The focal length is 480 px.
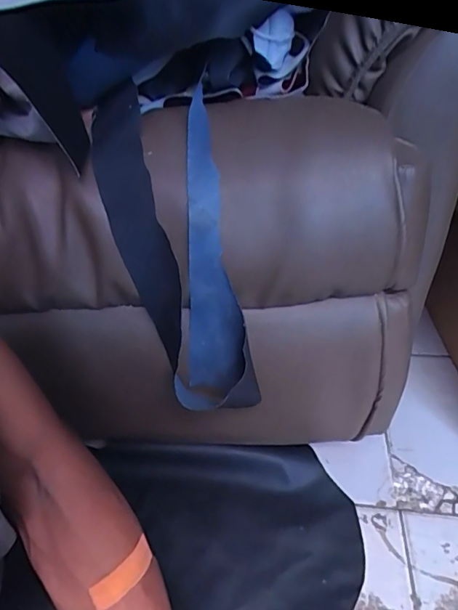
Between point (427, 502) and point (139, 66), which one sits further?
point (427, 502)

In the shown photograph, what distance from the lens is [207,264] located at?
446 mm

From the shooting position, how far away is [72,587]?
0.336m

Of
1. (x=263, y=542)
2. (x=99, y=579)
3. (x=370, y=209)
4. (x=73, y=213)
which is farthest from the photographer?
(x=263, y=542)

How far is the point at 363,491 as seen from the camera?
0.618m

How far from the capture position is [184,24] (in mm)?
437

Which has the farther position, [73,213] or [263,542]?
[263,542]

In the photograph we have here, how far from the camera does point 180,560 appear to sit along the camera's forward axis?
0.554 meters

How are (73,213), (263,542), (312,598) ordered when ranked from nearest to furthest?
(73,213), (312,598), (263,542)

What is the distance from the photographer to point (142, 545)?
0.359 metres

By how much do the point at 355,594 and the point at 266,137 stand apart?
0.484m

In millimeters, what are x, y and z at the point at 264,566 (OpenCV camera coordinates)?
(40, 299, 549)

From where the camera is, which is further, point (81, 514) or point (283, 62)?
point (283, 62)

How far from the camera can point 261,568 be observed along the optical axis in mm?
548

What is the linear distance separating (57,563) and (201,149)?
347mm

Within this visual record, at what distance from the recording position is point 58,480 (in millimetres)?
335

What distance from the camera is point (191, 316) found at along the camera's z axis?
1.569 feet

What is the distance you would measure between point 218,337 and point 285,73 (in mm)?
287

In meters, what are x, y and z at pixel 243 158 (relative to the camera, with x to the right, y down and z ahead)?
(0.014, -0.147, 0.483)

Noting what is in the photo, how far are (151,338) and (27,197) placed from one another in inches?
7.28

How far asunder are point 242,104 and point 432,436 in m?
0.521

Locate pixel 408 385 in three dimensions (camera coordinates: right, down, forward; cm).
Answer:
(29.4, 13.2, 78.7)

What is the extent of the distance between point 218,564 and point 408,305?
362mm
